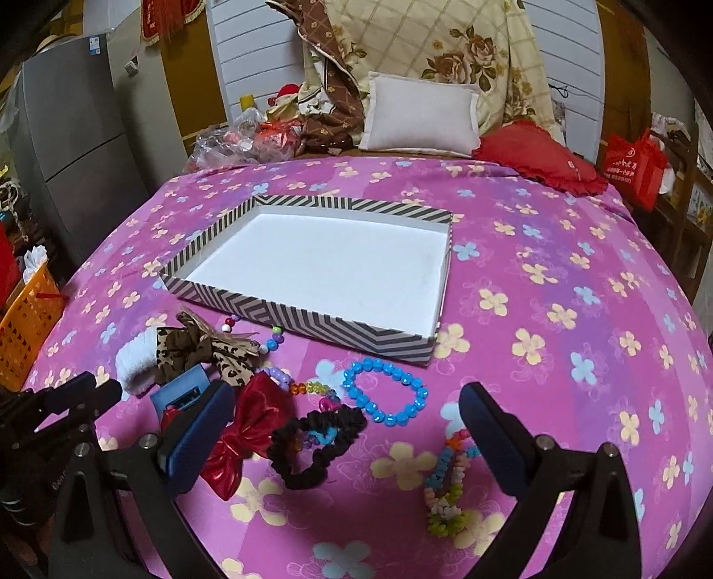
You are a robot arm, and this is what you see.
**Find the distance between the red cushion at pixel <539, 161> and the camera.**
0.503 meters or so.

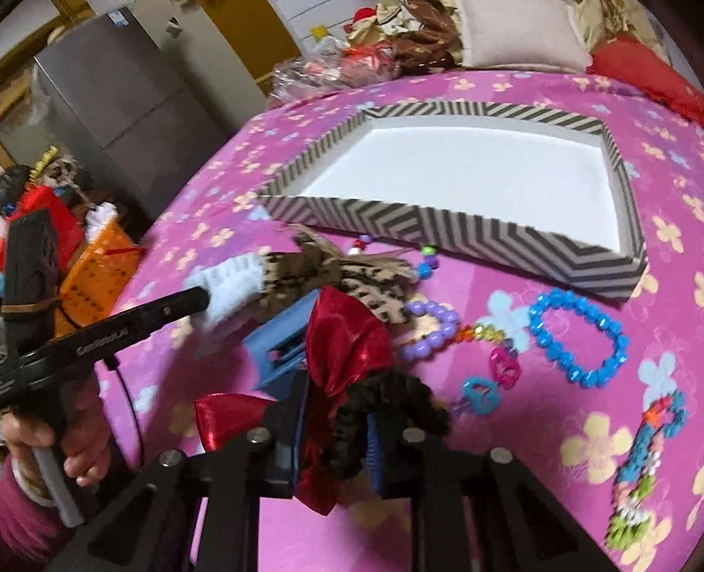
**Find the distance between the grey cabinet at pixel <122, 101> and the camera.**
0.756 meters or so.

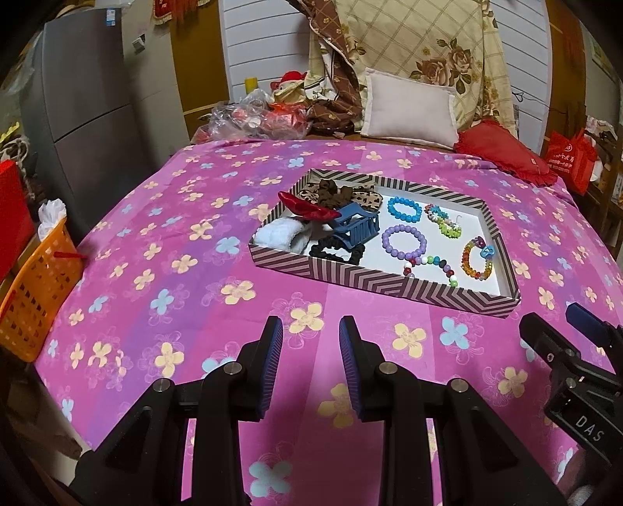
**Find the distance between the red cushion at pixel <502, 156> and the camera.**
0.554 meters or so.

